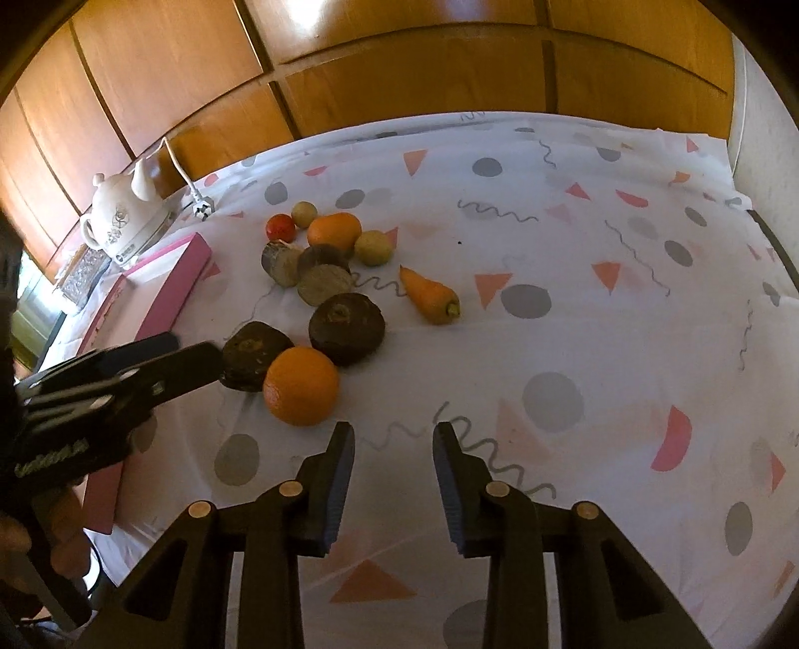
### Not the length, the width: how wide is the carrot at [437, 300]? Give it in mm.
Approximately 19 mm.

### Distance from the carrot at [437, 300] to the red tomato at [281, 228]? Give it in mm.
Approximately 167 mm.

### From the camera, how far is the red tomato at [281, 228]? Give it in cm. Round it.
Approximately 24 cm.

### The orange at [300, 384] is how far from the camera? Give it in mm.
Approximately 130 mm.

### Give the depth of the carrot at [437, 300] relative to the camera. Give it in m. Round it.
Approximately 0.16 m.

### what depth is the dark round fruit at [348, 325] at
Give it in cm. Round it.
Approximately 16 cm.

